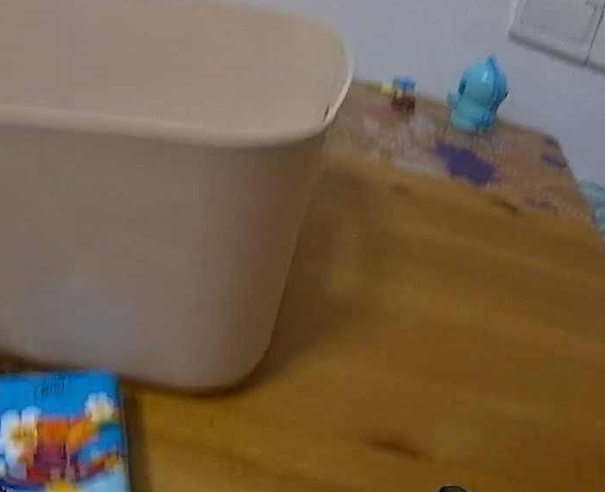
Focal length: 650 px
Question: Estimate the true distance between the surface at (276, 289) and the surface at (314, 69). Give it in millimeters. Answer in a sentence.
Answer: distance from the surface at (276, 289) to the surface at (314, 69) is roughly 151 mm

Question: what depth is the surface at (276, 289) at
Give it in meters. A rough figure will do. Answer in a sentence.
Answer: The camera sees the surface at (276, 289) at a depth of 0.24 m.

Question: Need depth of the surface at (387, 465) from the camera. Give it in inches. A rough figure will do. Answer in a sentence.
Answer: Looking through the camera, the surface at (387, 465) is about 10 in away.

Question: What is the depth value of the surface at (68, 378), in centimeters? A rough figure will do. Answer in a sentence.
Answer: The distance between the lens and the surface at (68, 378) is 22 cm.

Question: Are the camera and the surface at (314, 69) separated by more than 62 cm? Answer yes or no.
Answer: no

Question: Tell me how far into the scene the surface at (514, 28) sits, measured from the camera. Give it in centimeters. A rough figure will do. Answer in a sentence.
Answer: The distance between the lens and the surface at (514, 28) is 60 cm.

